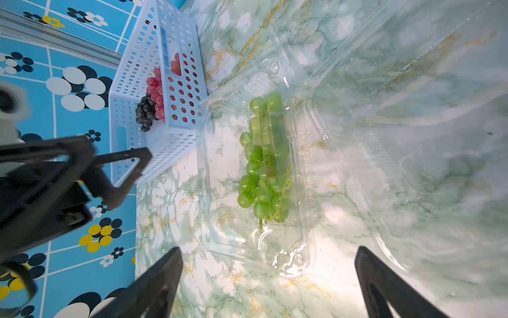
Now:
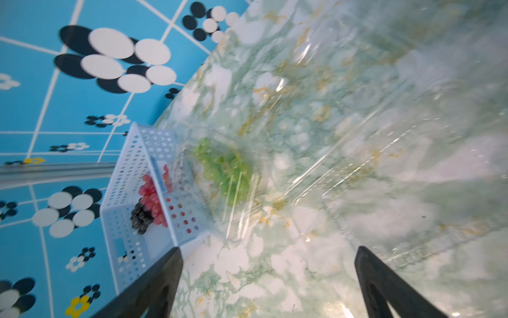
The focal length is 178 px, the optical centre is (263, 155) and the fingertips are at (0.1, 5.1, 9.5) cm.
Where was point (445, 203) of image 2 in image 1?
out of view
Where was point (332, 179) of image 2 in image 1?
[368, 78]
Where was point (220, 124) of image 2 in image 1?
[245, 10]
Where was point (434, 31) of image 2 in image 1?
out of view
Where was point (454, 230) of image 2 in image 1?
out of view
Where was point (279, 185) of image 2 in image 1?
[296, 85]
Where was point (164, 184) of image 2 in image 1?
[171, 71]
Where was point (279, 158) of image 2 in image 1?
[304, 51]
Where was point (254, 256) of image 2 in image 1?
[245, 165]
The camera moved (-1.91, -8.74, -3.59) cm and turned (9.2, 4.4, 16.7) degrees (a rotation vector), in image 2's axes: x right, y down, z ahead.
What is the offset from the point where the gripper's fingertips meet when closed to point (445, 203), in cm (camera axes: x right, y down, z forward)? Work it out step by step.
In image 1: out of view, so can't triangulate
Estimated depth ≈ 15.9 cm
Right of the camera ≈ 16.3 cm
Down from the camera ≈ 4.1 cm
From the fingertips = (right, down, depth) - fingertips = (16.3, 4.1, 15.9) - (0.1, 5.1, 9.5) = (16.2, -1.0, 6.4) cm
Between the fingers? no
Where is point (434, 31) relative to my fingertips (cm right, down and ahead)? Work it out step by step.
In image 1: out of view, so can't triangulate
Estimated depth ≈ 16.3 cm
Right of the camera ≈ 15.7 cm
Down from the camera ≈ -10.7 cm
From the fingertips = (right, down, depth) - fingertips = (15.7, -10.7, 16.3) - (0.1, 5.1, 9.5) = (15.6, -15.8, 6.8) cm
Between the fingers? no
